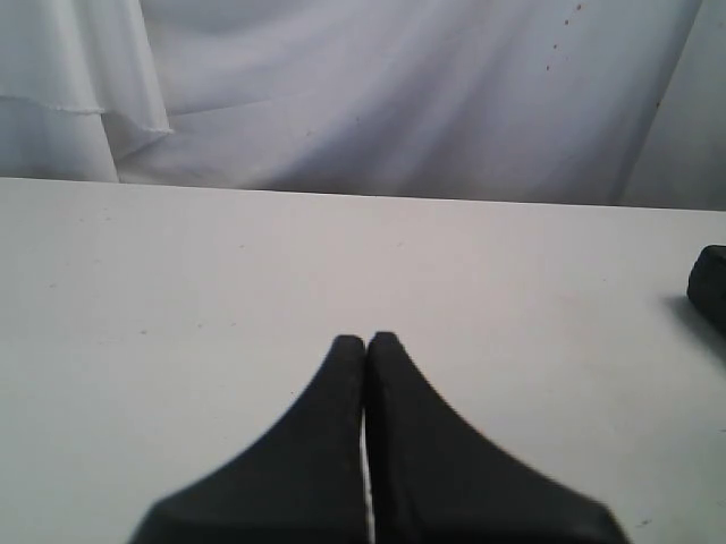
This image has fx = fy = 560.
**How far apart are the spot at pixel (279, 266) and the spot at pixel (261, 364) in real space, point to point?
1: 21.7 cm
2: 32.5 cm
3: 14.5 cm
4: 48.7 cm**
3

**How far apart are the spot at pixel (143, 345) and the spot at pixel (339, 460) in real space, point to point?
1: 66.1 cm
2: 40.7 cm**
2

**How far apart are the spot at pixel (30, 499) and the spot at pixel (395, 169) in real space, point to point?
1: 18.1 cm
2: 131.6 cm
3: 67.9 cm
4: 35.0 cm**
3

